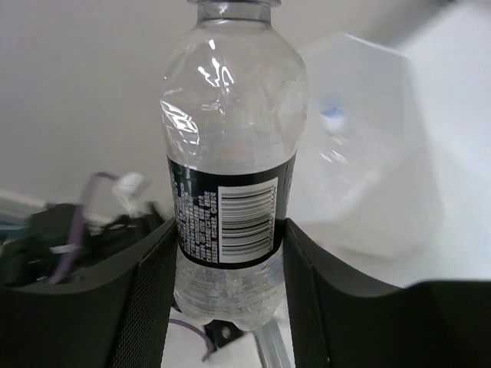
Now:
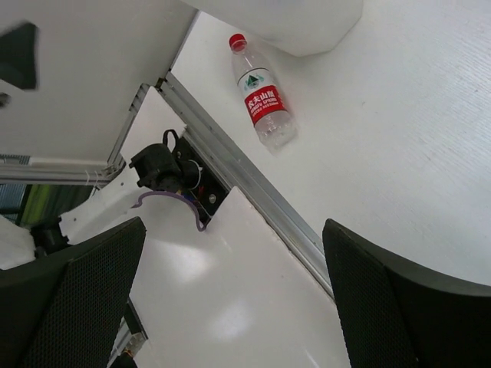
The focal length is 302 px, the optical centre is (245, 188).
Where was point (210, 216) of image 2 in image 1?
[218, 348]
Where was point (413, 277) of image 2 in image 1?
on the gripper
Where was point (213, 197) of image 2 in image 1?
[227, 331]
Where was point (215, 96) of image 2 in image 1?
hidden
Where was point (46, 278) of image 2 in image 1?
on the gripper
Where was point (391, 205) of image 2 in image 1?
out of view
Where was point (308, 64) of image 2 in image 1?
[363, 260]
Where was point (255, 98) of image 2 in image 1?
hidden
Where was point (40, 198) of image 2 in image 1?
hidden
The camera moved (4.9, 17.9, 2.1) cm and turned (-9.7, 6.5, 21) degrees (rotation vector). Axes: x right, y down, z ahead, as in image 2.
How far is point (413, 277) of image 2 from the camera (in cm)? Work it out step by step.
Same point in image 1: it moves with the camera, so can't triangulate
Depth ~ 7.7 cm
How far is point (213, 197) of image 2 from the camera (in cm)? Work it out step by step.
Same point in image 1: (227, 331)
Lens distortion: small
Corrected for the turn = (227, 331) rotated by (9.7, -6.5, -21) degrees = (236, 277)
Shift in y = 277 - 197 = 80 px
Pixels from centre = 277 - 188 = 89 px
Depth = (focal length * move down - pixels from centre * move ahead) / shift = (302 * 17.9 - 89 * 2.1) / 80 = (5405.8 - 186.9) / 80 = 5218.9 / 80 = 65.2 cm
